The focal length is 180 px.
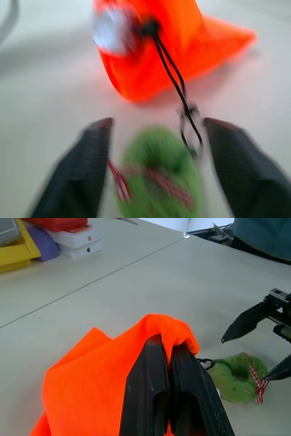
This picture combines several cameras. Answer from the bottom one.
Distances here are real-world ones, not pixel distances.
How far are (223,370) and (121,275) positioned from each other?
0.274 m

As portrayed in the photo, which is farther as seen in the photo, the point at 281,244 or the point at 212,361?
the point at 281,244

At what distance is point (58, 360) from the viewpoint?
0.201 meters

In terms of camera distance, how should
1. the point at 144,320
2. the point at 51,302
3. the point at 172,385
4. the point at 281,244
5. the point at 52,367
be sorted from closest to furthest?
1. the point at 172,385
2. the point at 144,320
3. the point at 52,367
4. the point at 51,302
5. the point at 281,244

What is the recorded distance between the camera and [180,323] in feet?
0.273

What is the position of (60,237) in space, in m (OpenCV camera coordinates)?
(-0.179, -0.191, 0.378)

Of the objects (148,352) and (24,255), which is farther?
(24,255)

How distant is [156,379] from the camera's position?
2.49 inches

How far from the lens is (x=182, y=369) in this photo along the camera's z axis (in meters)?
0.066

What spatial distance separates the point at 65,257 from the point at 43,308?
0.195 metres

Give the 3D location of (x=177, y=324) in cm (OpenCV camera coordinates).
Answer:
(1.5, -0.2, 8.2)

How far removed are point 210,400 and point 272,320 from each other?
0.200m

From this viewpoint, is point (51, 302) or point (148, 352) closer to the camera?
point (148, 352)

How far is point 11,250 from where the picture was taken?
31.7cm

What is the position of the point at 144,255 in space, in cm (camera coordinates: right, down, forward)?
(-0.1, -19.1, 47.4)

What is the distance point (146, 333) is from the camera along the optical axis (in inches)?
4.33

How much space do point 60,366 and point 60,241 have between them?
12.64 inches

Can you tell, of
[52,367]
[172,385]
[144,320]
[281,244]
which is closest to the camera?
[172,385]

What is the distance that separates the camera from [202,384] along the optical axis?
6.3 cm

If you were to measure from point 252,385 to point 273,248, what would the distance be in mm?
598

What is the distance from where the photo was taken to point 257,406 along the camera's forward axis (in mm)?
194

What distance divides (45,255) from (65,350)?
27.2cm

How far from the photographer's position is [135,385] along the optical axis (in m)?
0.063
